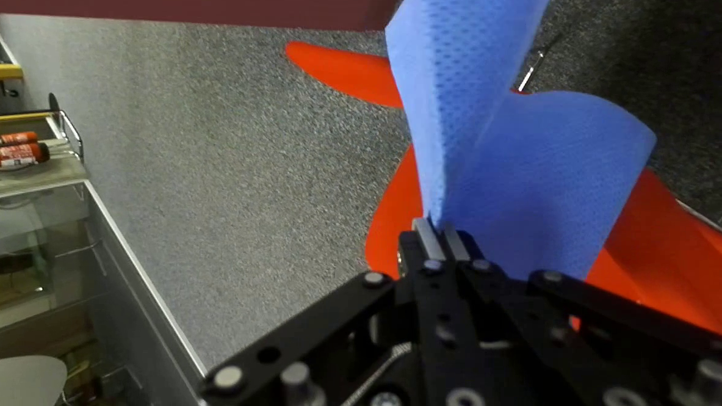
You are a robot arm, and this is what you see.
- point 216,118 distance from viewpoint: 1.98 m.
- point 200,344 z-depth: 2.85 m.
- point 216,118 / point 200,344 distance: 1.67 m.
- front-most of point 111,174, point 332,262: Point 332,262.
